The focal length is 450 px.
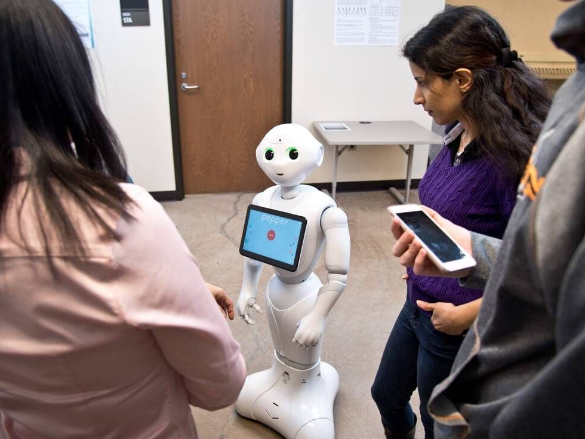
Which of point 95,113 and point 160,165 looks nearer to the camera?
point 95,113

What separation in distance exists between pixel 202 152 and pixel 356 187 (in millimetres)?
1520

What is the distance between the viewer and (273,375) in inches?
70.4

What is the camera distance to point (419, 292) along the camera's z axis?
3.89 ft

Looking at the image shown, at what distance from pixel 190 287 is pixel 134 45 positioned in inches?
142

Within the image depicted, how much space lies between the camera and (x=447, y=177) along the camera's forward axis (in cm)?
114

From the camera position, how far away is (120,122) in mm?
3898

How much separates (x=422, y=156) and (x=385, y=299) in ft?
7.16

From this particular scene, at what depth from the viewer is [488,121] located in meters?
1.04

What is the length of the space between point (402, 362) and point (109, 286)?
98 cm

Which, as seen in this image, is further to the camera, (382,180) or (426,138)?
(382,180)

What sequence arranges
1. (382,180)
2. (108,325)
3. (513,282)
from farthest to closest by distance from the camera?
(382,180), (108,325), (513,282)

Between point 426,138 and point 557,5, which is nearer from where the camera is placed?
point 426,138

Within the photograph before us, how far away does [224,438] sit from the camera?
1.75 meters

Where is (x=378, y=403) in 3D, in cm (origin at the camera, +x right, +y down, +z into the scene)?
(27, 57, 141)

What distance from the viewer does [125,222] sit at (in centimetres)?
56

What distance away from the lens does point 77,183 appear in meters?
0.56

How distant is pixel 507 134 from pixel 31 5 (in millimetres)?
916

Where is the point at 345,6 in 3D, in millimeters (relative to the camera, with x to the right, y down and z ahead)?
(446, -1801, 3853)

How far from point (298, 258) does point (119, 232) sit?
0.94 metres

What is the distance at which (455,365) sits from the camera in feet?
2.05

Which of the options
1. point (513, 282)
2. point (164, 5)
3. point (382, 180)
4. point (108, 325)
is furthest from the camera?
point (382, 180)

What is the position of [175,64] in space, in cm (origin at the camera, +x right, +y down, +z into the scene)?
(-99, -131, 385)
